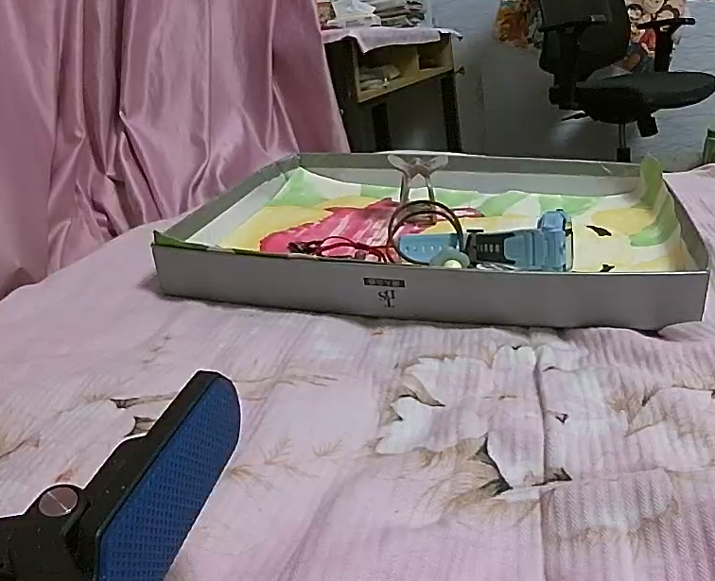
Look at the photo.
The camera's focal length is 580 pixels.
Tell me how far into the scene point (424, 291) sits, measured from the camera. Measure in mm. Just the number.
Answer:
320
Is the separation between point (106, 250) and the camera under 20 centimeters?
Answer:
no
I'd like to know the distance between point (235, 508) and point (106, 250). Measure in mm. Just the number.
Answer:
352
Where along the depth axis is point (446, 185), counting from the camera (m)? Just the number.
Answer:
0.544
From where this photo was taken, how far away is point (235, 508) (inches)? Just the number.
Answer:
7.6
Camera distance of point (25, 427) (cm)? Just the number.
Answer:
22.4
